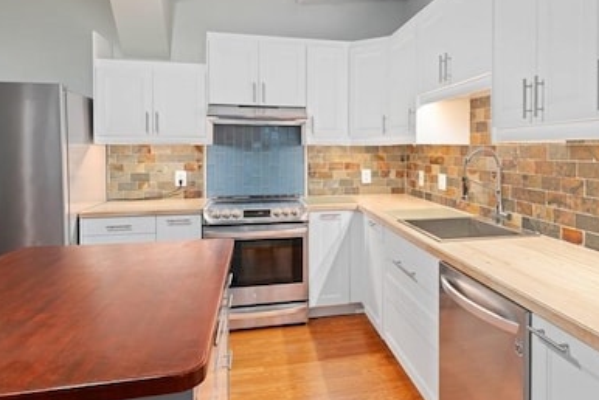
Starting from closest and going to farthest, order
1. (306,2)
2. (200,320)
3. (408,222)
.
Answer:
(200,320) < (408,222) < (306,2)

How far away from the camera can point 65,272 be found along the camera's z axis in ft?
5.62

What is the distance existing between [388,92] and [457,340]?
7.15 feet

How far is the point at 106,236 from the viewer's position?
3284 millimetres

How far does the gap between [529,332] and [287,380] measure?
172 centimetres

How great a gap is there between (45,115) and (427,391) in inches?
107

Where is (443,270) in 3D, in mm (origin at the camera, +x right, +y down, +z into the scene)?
(633, 305, 1885)

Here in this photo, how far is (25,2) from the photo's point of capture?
3.67 metres

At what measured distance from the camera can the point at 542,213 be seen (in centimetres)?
204

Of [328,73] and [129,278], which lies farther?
[328,73]

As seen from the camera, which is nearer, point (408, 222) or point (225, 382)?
point (225, 382)

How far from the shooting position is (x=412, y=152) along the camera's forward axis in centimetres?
397

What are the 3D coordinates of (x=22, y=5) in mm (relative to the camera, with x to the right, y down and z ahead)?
(-2098, -1522, 3675)

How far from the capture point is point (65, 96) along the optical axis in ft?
10.1

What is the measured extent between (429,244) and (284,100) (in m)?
2.02

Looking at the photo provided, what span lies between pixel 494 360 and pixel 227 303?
1030mm

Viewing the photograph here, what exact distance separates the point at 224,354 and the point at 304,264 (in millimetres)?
1619

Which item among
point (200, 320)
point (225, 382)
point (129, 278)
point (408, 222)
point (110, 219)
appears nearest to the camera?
point (200, 320)

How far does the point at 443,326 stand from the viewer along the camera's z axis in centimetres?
190

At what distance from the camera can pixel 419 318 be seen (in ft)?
7.36

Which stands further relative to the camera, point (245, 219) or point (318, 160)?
point (318, 160)

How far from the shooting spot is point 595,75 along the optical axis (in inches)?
48.1

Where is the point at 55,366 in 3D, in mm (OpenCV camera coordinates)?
(-465, 320, 988)
